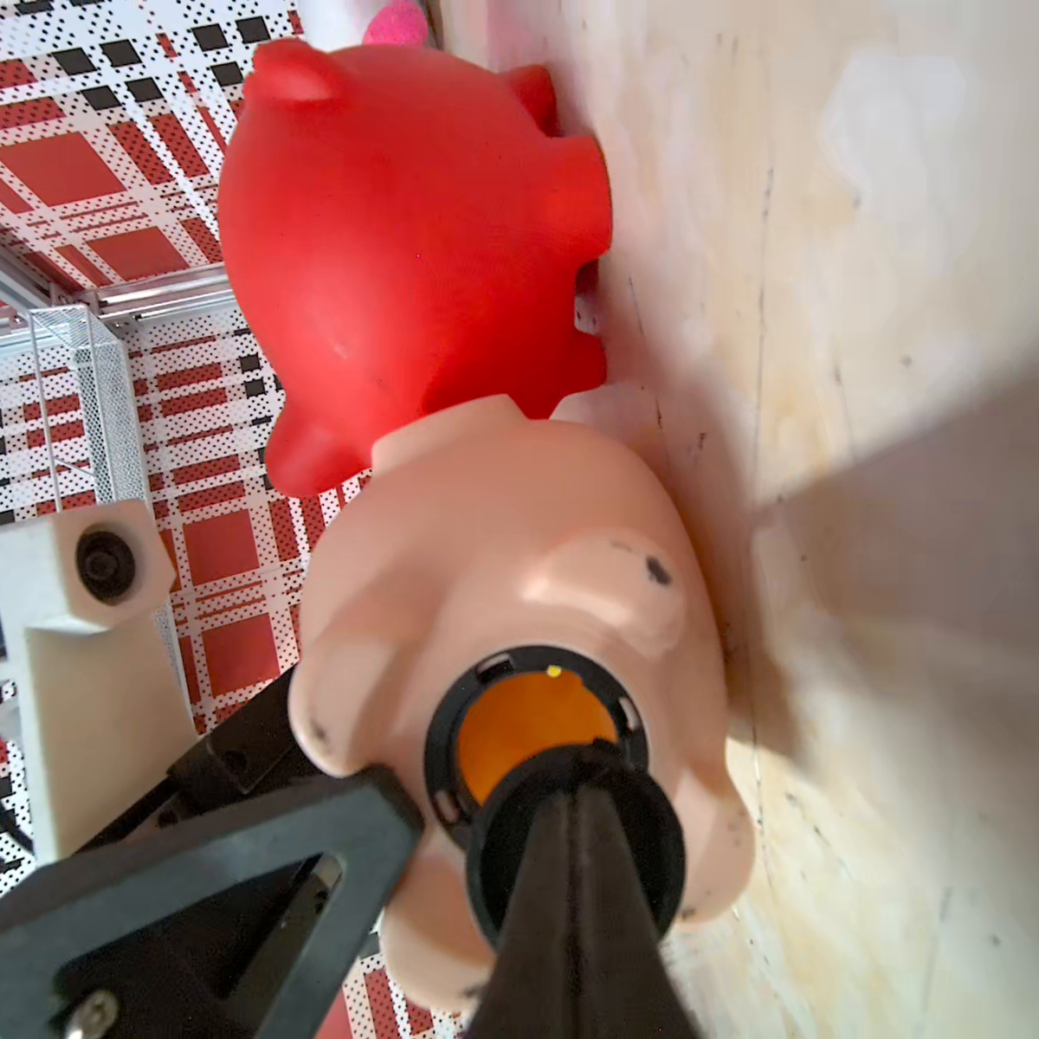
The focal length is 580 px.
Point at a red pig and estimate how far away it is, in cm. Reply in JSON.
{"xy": [412, 222], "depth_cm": 13.4}
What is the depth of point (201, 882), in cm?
10.6
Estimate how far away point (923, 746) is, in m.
0.085
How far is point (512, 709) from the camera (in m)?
0.113
